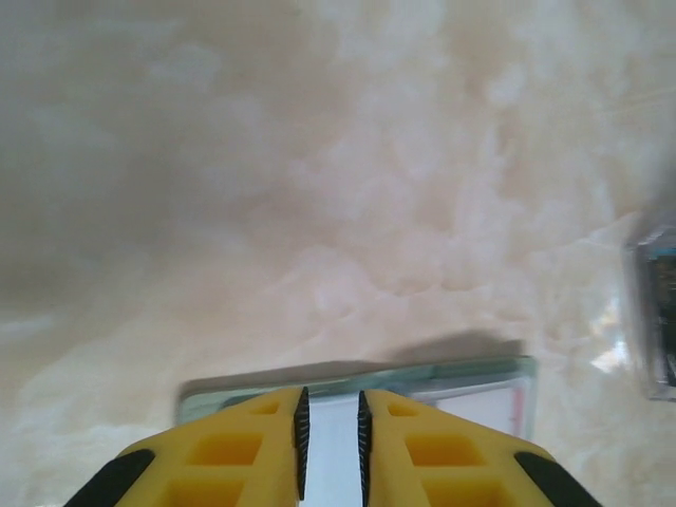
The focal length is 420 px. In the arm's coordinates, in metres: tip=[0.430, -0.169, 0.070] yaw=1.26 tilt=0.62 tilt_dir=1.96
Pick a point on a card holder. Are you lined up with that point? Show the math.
Card holder: at (465, 382)
Spot straight below the gripper: (258, 348)
Gap right in the image ≈ 0.079 m
Gap up in the image ≈ -0.020 m
Image right, in the arm's axes = (cos(yaw), sin(yaw)) = (cos(1.26), sin(1.26)) = (0.306, 0.952)
Image up, in the arm's axes = (-sin(yaw), cos(yaw)) = (-0.952, 0.306)
Move = gap right * image right + gap up * image up = 0.079 * (0.306, 0.952) + (-0.020) * (-0.952, 0.306) = (0.043, 0.069) m
New position = tip + move = (0.430, -0.169) + (0.043, 0.069) = (0.473, -0.100) m
Distance to move = sqrt(0.043^2 + 0.069^2) = 0.081 m
Lined up (within 0.02 m)? 0.081 >= 0.02, so no
